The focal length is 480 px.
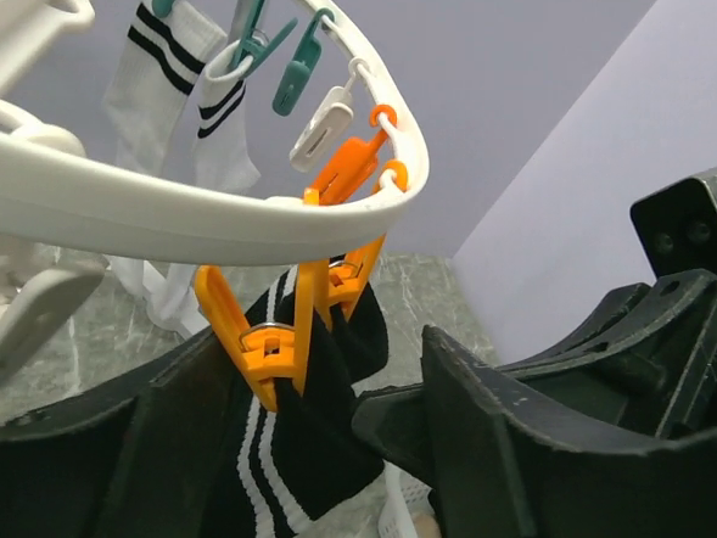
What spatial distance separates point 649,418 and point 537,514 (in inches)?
3.97

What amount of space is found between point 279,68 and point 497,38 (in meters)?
0.298

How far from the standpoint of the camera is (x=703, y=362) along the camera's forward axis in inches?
5.48

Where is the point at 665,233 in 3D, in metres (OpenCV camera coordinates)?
(0.126, -0.015, 0.197)

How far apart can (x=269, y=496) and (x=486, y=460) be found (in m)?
0.105

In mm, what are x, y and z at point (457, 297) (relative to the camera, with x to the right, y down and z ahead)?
(183, 53, 889)

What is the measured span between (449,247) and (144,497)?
0.903m

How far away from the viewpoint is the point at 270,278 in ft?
2.316

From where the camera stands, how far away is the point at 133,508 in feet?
0.257

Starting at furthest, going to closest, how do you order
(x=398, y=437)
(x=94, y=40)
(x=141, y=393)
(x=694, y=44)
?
(x=694, y=44), (x=94, y=40), (x=398, y=437), (x=141, y=393)

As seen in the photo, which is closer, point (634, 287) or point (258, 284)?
point (634, 287)

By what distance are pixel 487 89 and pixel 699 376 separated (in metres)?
0.643

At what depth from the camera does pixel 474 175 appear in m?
0.826

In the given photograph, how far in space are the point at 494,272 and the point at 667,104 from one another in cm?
36.8

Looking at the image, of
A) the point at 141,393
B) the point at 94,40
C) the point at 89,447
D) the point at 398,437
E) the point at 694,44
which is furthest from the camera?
the point at 694,44

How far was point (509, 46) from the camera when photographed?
2.174 ft

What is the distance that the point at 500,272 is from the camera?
0.876 metres

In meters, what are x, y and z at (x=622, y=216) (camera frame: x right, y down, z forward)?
(0.379, -0.076, 0.690)

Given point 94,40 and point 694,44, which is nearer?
point 94,40

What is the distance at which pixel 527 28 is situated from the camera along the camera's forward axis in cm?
65.1

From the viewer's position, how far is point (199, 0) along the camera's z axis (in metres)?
0.504

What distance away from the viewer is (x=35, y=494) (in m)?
0.054
